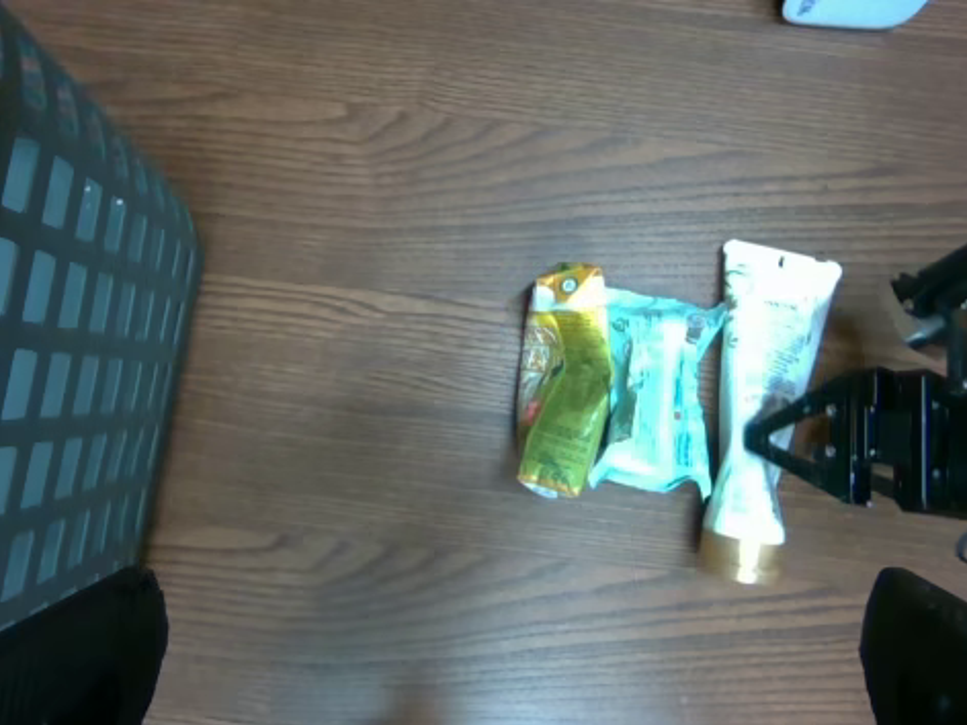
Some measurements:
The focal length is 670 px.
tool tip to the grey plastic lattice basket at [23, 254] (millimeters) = 226
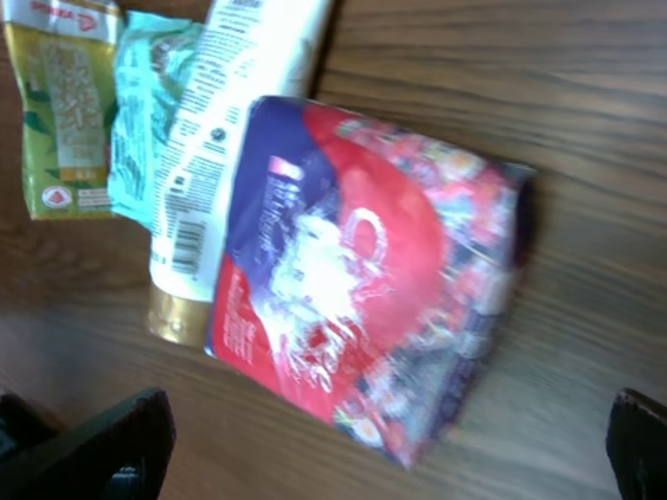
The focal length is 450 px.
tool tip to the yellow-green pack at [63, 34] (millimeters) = 285
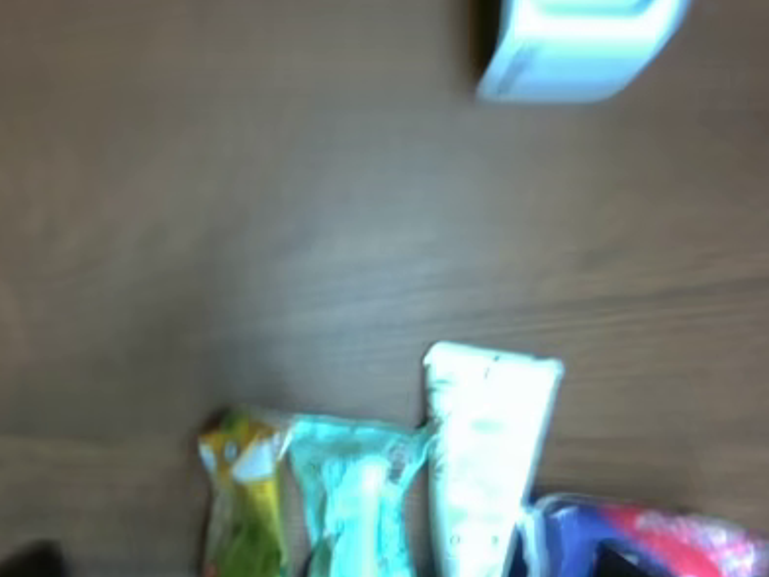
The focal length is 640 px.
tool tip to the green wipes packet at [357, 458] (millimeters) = 251
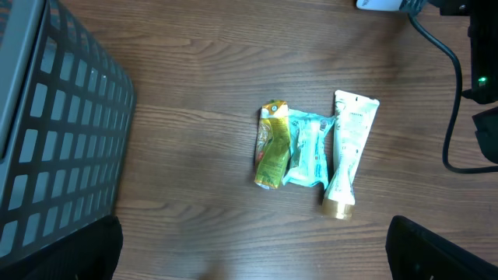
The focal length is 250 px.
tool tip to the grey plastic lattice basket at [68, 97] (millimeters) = 226
